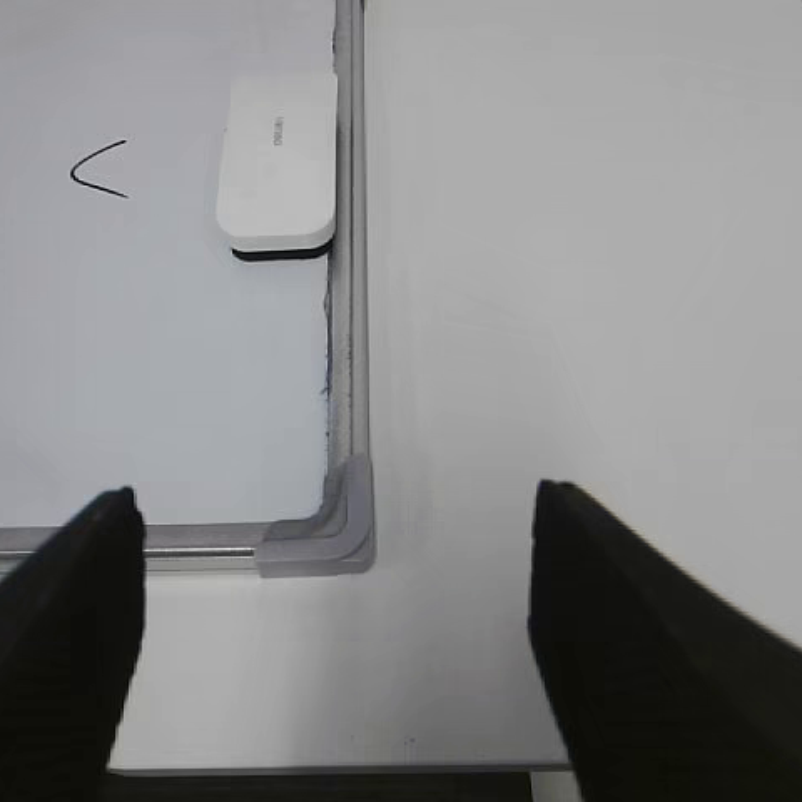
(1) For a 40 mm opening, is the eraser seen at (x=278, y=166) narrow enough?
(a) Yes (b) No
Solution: (b) No
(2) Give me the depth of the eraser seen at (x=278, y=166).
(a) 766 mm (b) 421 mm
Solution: (b) 421 mm
